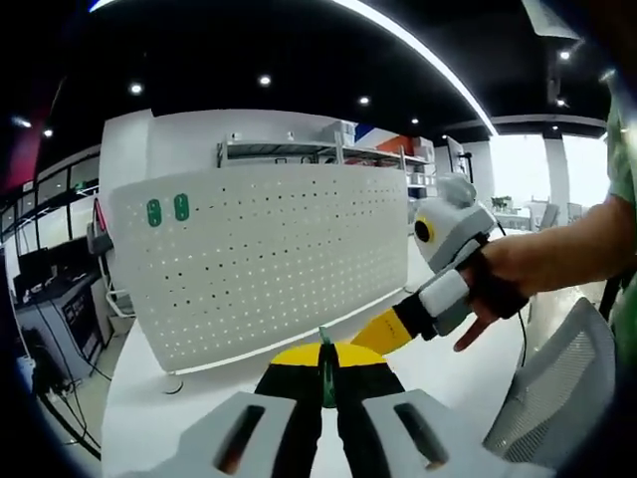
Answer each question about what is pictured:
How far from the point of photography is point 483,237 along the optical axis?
136 millimetres

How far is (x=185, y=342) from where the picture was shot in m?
0.302

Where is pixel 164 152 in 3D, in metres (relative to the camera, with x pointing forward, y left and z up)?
(1.909, 2.018, 1.149)

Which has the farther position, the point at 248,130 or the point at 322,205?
the point at 248,130

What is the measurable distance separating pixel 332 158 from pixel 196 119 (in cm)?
222.4

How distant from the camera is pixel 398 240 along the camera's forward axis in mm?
592

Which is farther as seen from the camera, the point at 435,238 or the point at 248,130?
the point at 248,130

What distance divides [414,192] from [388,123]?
5.344 ft

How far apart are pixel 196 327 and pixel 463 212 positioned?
1.418 feet

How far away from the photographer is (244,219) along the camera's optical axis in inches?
13.79

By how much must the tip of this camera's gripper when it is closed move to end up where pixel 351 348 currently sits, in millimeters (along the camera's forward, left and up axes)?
(-32, -16, 0)

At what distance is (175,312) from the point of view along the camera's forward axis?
29.2 centimetres

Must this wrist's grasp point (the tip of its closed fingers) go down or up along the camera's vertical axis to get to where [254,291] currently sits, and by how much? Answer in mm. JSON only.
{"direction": "down", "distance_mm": 39}

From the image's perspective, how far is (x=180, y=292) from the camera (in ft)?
0.974

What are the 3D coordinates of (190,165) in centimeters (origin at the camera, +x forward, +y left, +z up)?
(214.3, 168.9, 98.5)

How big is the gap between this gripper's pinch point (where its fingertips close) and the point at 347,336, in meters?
0.347

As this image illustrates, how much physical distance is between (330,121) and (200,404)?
3826 mm

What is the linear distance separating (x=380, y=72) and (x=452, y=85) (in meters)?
1.252

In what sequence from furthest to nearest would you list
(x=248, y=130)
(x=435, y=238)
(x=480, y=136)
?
1. (x=480, y=136)
2. (x=248, y=130)
3. (x=435, y=238)

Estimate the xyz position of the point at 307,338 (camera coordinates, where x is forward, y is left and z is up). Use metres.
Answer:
(0.439, 0.038, -0.212)

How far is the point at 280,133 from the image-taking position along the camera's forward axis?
275.5 cm

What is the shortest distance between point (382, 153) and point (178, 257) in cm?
350.4

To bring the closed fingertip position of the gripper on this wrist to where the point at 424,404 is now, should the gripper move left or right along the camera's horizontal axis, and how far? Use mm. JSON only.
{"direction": "right", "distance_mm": 33}

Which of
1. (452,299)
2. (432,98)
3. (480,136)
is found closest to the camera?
(452,299)

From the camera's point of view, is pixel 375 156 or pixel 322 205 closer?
pixel 322 205

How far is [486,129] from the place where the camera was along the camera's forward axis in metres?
3.466

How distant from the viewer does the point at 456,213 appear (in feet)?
0.506
